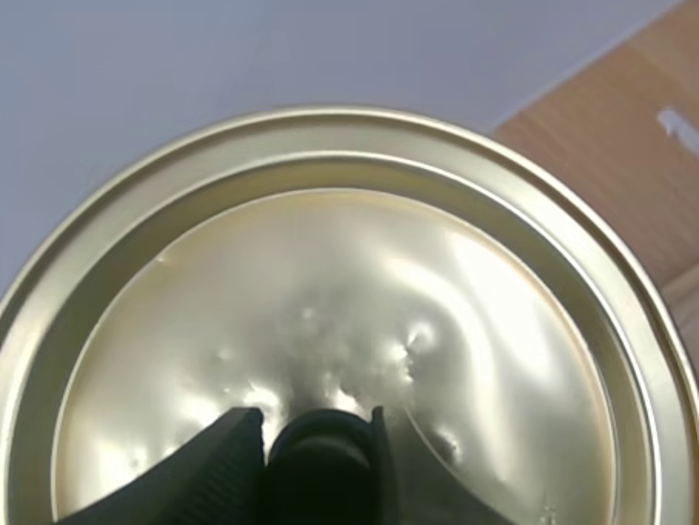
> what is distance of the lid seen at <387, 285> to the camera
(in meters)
The lid seen at <387, 285> sits about 0.16 m away.
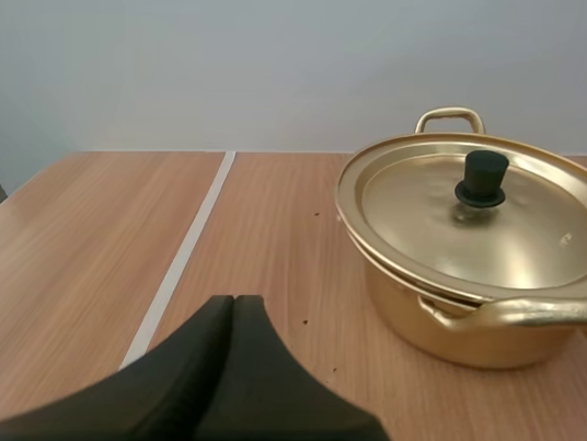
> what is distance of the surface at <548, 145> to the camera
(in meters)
The surface at <548, 145> sits about 0.44 m away.
